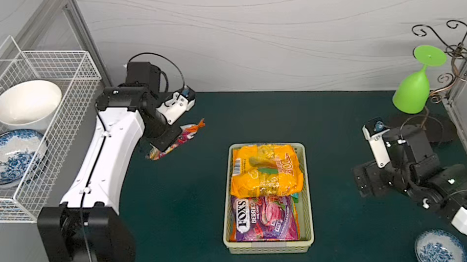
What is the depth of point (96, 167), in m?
0.50
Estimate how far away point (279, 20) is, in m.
1.09
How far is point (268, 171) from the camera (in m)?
0.92
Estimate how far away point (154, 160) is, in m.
0.86
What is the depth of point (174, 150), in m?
0.89
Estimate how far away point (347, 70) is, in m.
1.22
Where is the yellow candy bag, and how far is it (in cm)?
(274, 170), 91.5 cm
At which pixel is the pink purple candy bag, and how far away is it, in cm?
(254, 218), 86.8 cm
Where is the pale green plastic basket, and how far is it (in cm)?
(300, 246), 85.4 cm
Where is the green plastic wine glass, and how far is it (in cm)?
(410, 96), 93.6 cm
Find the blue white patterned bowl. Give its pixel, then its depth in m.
(439, 253), 0.879 m
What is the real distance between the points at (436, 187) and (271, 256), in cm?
47.5
